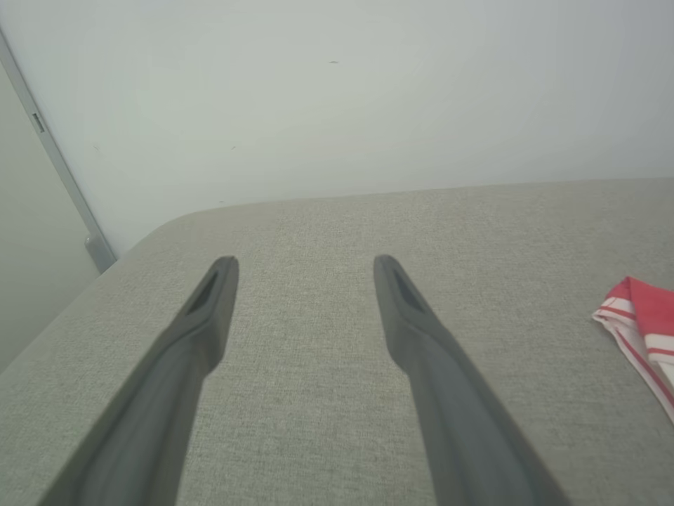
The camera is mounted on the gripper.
Q: i need the depth for pixel (568, 337)
A: 67.7 centimeters
B: 39.4 centimeters
C: 22.9 centimeters
A: C
Q: Which is closer to the camera if you compare pixel (196, 317) and pixel (42, 174)?
A: pixel (42, 174)
B: pixel (196, 317)
A: B
Q: How much distance separates the camera from pixel (622, 45)?
A: 26.4 centimeters
B: 48.0 centimeters
C: 87.4 centimeters
A: B
Q: Please tell me the depth of pixel (382, 139) as seen from the camera.
A: 130.2 centimeters
B: 191.6 centimeters
C: 60.1 centimeters
D: 88.5 centimeters
A: C
